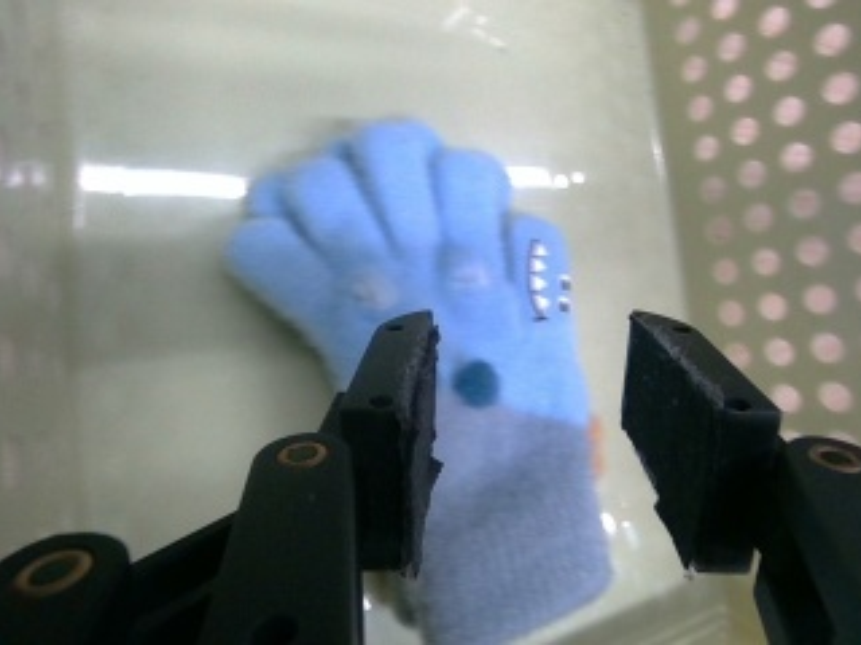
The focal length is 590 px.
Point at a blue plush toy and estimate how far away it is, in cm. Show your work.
Pixel: (380, 235)
Edge pixels: (338, 145), (582, 603)
Size in pixels = sqrt((582 - 338)^2 + (603 - 145)^2) = 519 px
Real size: about 13.4 cm
Distance = focal length * real size / size in pixels = 590 * 13.4 / 519 = 15.2 cm
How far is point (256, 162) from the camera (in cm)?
15.7
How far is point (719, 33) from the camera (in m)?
0.203
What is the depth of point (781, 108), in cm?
18.6
